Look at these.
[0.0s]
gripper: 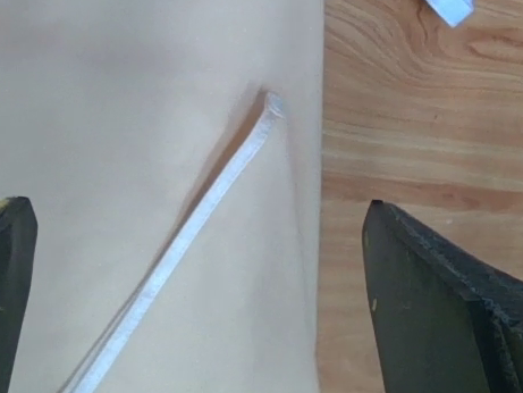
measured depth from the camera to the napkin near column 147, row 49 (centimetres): 34
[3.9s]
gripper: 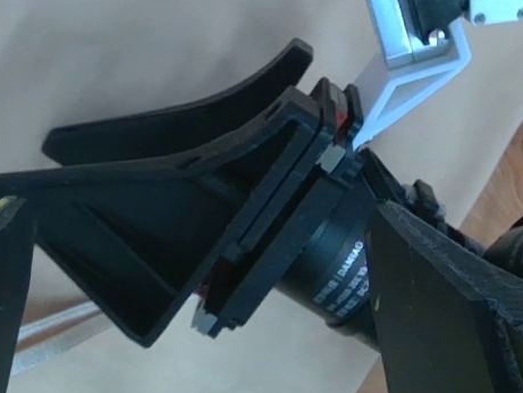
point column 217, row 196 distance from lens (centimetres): 24
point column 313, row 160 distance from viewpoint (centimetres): 23
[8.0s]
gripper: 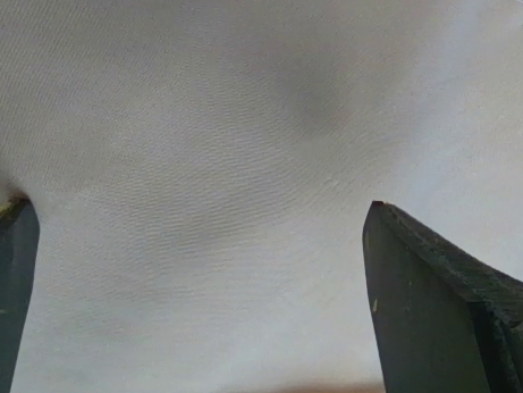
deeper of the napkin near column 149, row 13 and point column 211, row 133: point column 211, row 133
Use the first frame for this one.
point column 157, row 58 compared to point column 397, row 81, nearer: point column 157, row 58
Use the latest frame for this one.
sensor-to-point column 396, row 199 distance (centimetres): 20
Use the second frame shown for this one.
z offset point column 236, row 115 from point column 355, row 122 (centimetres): 6
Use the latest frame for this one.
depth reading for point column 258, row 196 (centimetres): 17
